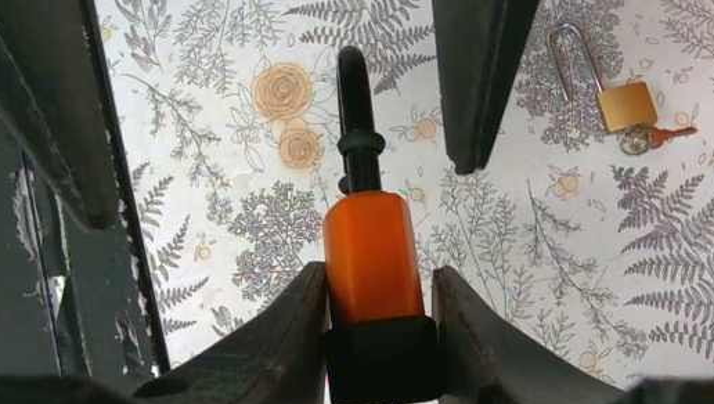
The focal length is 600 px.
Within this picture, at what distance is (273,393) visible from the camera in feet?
0.24

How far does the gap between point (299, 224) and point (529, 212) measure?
143 mm

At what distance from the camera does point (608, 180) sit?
356mm

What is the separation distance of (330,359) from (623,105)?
30.0 cm

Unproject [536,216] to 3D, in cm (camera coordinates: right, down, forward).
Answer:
(10.9, 0.9, 35.9)

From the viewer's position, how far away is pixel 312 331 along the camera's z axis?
108 mm

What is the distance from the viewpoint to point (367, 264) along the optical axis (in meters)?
0.12

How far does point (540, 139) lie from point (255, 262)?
0.19 m

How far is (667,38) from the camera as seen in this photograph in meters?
0.37

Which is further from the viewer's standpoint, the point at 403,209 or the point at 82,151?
the point at 403,209

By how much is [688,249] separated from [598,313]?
0.215 feet

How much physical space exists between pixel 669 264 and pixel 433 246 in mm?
139

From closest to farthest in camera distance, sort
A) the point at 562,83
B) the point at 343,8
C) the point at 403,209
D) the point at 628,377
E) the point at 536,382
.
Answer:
the point at 536,382 < the point at 403,209 < the point at 628,377 < the point at 562,83 < the point at 343,8

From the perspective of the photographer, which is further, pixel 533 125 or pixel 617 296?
pixel 533 125

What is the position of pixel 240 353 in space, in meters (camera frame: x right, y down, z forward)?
(-0.017, 0.023, 0.090)

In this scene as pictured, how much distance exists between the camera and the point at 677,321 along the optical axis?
0.34 metres

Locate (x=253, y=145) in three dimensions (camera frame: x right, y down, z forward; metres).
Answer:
(-0.067, -0.037, 0.395)

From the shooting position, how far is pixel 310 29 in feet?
1.32

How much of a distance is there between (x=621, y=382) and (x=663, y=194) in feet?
0.37

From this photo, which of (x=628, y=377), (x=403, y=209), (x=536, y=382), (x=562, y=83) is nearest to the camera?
(x=536, y=382)

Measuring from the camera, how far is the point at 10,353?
39.0 cm

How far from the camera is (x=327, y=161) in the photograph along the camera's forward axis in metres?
0.39

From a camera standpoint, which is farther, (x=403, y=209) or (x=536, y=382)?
(x=403, y=209)
